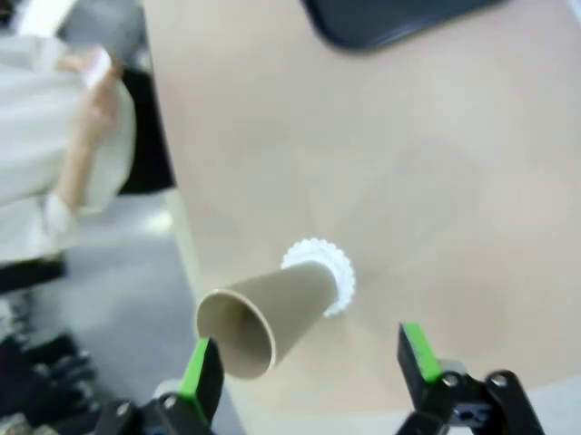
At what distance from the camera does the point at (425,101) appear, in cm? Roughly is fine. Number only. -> 31
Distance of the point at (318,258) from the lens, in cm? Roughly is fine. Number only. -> 39
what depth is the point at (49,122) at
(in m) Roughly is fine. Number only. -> 0.48
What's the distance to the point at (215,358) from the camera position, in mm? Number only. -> 121
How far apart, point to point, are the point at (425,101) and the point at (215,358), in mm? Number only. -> 314
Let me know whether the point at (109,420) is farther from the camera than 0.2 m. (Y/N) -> N
